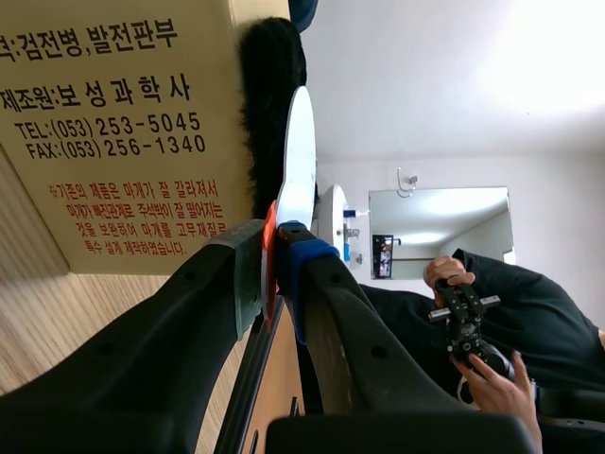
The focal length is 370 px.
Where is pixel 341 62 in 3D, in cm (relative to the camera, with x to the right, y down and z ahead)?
(13.9, -67.1, 152.8)

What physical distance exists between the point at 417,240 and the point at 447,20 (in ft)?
6.296

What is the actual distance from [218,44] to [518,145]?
8.120 ft

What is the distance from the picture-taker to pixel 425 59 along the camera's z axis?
4.860 ft

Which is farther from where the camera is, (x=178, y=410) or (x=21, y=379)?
(x=21, y=379)

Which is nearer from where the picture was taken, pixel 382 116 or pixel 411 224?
pixel 382 116

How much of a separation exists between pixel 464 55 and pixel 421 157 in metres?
1.009

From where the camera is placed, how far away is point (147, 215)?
0.146m

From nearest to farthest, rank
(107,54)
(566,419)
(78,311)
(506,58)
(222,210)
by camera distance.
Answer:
(107,54) < (222,210) < (78,311) < (566,419) < (506,58)

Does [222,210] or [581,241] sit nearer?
[222,210]

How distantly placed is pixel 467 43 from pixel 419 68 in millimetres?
214

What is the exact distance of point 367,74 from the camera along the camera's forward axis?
159.4cm

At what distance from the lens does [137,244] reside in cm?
15.5

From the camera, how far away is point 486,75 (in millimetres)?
1560

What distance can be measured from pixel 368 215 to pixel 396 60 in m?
1.257

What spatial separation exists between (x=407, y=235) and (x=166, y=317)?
305.1 cm

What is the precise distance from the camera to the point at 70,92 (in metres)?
0.123

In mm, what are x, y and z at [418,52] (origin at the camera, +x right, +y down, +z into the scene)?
(433, -678, 1445)

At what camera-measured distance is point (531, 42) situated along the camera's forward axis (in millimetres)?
1357

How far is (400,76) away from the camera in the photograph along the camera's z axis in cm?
160.1

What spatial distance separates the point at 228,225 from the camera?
0.465 feet

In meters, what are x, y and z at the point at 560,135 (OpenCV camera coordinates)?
(1.409, -0.498, 2.042)

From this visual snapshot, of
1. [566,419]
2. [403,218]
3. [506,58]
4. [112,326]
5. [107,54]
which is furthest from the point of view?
[403,218]
